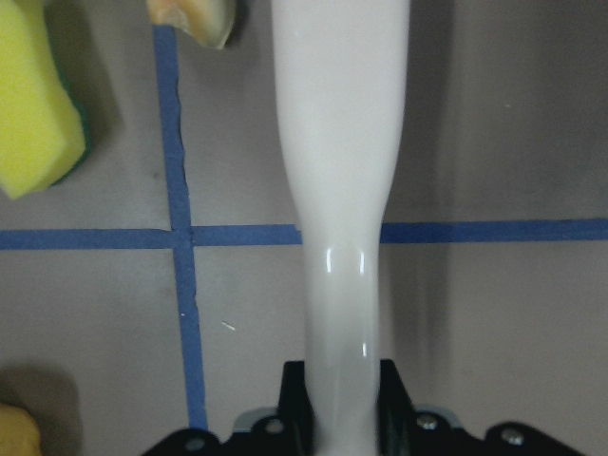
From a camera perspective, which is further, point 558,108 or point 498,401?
point 498,401

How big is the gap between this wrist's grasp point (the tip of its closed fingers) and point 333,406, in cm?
3.2

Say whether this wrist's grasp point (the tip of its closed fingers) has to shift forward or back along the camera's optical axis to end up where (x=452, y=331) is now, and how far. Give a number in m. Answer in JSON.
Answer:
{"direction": "forward", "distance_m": 0.054}

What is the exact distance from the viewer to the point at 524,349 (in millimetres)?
215

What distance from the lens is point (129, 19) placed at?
190 mm

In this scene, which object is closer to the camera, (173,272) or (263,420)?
(263,420)

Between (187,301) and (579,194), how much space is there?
19.0 cm

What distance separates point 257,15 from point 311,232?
0.362 feet

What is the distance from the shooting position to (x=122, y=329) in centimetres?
22.0

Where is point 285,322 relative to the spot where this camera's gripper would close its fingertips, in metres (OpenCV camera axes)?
(-0.023, -0.012, 0.057)

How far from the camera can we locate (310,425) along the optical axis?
13.0 centimetres

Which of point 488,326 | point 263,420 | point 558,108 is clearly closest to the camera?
point 263,420

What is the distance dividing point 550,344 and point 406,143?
122mm

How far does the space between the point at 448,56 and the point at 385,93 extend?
0.082 m

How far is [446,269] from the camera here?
207mm

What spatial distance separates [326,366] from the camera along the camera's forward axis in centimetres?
12.9

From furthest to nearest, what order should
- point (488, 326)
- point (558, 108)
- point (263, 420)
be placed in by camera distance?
1. point (488, 326)
2. point (558, 108)
3. point (263, 420)

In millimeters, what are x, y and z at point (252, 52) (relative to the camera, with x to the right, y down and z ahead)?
(-25, -75, 190)

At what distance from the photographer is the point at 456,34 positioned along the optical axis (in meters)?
0.186

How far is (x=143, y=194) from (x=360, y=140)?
0.402ft

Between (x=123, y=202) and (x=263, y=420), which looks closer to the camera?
(x=263, y=420)

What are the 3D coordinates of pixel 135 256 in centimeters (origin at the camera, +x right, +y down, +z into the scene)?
(-8.4, 1.5, 21.2)

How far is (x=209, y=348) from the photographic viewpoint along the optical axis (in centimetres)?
22.0

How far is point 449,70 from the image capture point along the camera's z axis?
0.189 m

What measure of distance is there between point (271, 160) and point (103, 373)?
0.141 metres

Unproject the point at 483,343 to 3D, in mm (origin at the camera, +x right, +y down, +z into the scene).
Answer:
(85, 58, 215)

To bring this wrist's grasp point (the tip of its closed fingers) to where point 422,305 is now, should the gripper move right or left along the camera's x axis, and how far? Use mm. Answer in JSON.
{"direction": "right", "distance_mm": 43}
